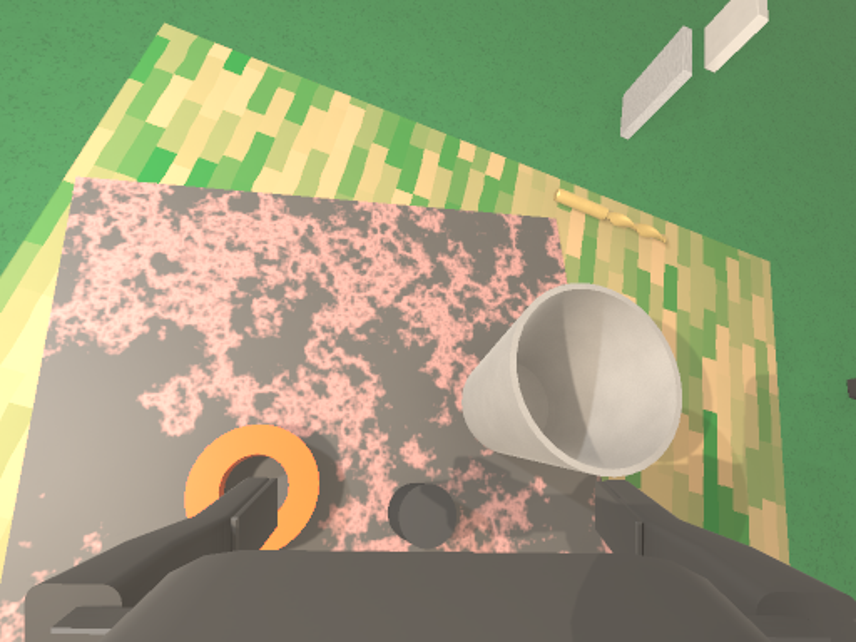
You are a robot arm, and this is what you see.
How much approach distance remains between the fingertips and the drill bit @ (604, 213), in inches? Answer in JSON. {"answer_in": 8.9}
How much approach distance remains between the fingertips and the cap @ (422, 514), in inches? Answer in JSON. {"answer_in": 3.8}
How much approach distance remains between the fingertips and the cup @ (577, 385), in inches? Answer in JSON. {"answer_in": 5.5}
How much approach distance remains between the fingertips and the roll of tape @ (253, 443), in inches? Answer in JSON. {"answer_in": 3.7}
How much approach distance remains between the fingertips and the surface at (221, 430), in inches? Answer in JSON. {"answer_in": 4.3}
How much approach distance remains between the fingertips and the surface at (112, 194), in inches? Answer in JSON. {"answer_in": 5.2}
